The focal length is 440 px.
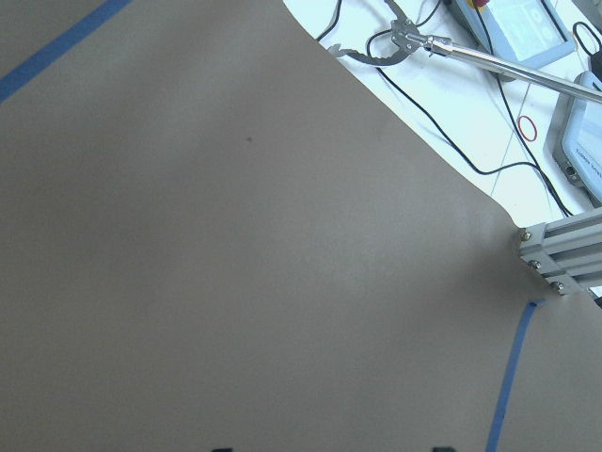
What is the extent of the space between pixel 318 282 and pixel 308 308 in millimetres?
20

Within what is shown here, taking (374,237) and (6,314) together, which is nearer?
(6,314)

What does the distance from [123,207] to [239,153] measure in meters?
0.085

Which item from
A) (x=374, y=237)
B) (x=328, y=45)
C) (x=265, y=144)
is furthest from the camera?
(x=328, y=45)

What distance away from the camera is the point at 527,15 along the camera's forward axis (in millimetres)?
687

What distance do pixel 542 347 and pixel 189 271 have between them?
0.312m

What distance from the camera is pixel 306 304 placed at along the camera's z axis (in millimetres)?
287

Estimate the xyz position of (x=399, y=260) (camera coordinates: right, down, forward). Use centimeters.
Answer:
(7.5, 2.4, 33.5)

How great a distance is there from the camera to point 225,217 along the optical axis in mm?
279

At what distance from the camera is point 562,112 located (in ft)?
2.350

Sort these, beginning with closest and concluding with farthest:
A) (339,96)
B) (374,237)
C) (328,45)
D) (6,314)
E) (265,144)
(6,314)
(265,144)
(374,237)
(339,96)
(328,45)

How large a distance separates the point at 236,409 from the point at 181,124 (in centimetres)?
17.8

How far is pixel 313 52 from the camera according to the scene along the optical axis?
35.3 centimetres

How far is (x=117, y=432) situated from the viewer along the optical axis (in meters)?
0.220

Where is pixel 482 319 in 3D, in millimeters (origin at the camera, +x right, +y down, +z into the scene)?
(147, 74, 357)

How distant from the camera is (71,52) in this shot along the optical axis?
26.3 centimetres

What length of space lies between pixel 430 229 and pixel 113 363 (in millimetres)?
252

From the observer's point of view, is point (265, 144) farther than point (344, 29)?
No

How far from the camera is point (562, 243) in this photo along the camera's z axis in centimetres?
36.3

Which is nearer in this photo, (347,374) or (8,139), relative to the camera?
(8,139)

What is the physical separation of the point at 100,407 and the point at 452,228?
28.9 centimetres

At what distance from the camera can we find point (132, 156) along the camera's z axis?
10.34 inches

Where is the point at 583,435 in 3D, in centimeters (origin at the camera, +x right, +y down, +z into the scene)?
(24.2, 17.8, 37.3)
